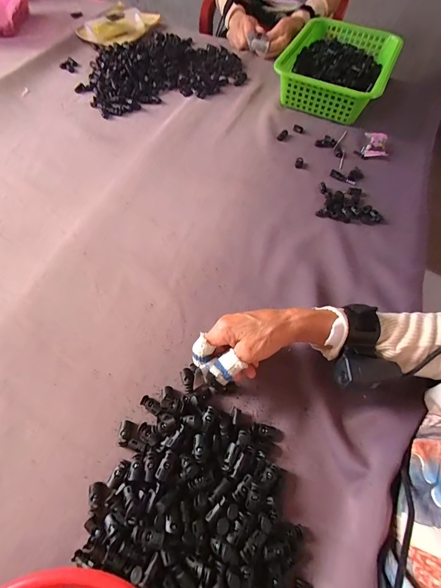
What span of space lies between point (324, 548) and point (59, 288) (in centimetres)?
44.0

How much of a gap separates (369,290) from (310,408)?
0.658 feet

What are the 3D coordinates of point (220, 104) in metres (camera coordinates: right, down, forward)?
(-0.001, -0.424, 0.658)

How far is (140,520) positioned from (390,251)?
0.488m

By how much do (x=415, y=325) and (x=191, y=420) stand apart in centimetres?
26.9

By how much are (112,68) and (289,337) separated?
73.1cm

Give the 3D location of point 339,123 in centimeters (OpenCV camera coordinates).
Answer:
(26.2, -37.6, 64.6)

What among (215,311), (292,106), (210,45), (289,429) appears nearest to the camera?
(289,429)

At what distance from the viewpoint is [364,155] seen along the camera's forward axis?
589 millimetres

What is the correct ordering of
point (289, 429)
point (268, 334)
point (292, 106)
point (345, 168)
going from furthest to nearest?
point (292, 106) → point (345, 168) → point (289, 429) → point (268, 334)

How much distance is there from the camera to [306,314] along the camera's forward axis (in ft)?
1.038

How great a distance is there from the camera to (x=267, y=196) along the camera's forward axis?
1.762 feet

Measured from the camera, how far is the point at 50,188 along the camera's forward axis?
20.50 inches

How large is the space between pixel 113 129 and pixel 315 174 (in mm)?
417

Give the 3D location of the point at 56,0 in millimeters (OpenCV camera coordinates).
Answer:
(-470, -840, 841)

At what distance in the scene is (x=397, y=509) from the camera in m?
0.282

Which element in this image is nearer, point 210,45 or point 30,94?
point 30,94

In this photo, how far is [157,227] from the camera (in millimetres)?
486

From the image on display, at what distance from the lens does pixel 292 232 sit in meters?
0.487

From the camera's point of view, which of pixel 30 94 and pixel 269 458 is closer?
pixel 269 458

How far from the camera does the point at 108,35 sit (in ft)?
2.477

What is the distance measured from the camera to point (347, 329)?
31.6 cm

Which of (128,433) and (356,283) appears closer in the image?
(128,433)
